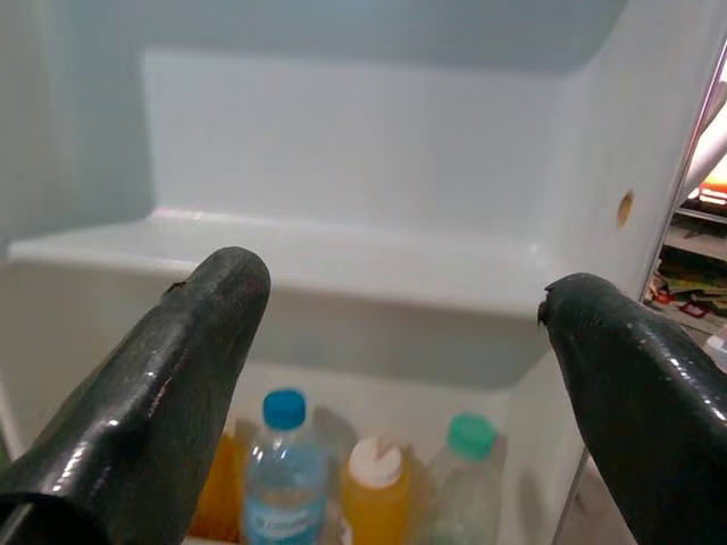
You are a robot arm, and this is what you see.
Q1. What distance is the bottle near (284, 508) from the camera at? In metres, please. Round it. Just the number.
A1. 0.28

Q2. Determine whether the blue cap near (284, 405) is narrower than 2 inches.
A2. Yes.

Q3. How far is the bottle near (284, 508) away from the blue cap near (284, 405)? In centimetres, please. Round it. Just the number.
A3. 7

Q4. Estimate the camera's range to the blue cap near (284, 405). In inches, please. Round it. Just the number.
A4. 11

